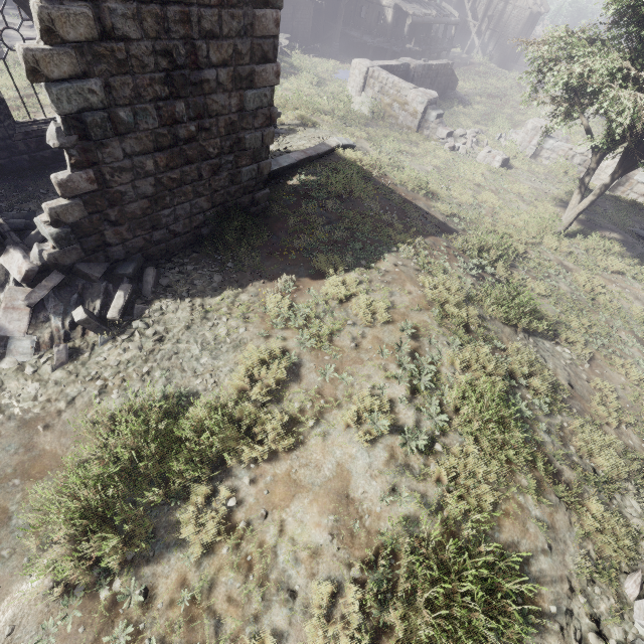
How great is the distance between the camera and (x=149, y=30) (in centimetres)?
487

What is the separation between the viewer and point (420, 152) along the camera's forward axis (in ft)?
55.0

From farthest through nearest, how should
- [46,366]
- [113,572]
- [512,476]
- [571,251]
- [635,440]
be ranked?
[571,251] → [635,440] → [46,366] → [512,476] → [113,572]

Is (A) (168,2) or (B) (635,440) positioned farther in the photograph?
(B) (635,440)

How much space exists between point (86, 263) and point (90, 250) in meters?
0.30

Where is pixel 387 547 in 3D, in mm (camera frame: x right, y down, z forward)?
(802, 2749, 3918)

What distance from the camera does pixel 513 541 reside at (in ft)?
13.0

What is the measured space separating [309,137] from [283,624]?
14820 millimetres

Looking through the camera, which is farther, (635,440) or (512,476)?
(635,440)

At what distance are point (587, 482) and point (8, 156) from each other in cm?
1501

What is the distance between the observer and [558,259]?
37.9 feet

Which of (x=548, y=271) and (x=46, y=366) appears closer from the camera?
(x=46, y=366)

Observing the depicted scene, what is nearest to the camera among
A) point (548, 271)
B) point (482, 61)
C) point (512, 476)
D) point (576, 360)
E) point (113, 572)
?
point (113, 572)

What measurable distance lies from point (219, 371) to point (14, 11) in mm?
26348

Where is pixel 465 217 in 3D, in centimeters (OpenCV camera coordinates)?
(543, -394, 1219)

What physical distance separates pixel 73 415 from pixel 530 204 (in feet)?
57.0

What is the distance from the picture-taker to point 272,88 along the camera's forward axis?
7.18 metres

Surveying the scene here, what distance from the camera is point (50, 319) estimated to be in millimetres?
5832

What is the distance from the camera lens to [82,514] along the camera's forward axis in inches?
155

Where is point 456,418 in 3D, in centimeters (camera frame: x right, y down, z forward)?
(199, 143, 478)

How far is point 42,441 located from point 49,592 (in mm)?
2047

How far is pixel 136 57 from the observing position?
496cm

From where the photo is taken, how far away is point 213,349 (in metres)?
6.29
